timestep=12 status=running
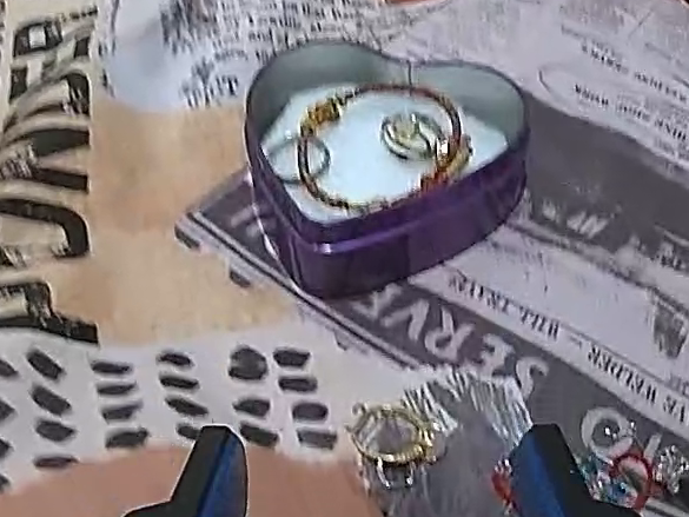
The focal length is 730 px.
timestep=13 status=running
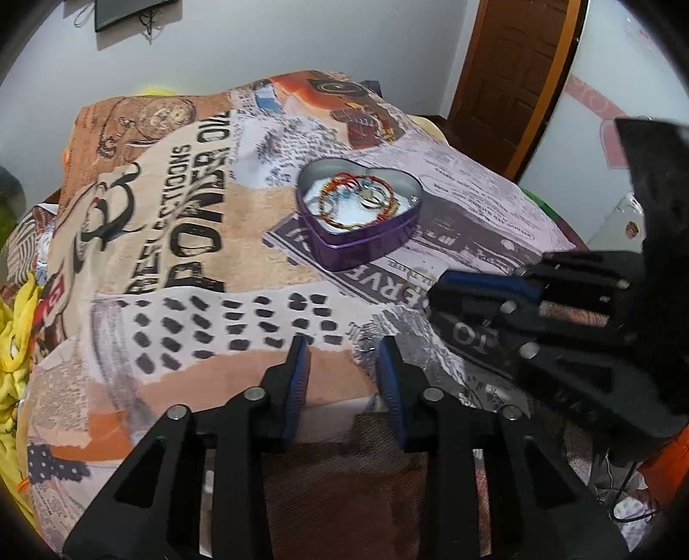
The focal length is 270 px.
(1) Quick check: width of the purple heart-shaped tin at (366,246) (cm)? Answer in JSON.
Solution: {"estimate_cm": 8.8}
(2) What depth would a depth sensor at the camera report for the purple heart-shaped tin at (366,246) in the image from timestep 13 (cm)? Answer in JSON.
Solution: {"estimate_cm": 17.3}
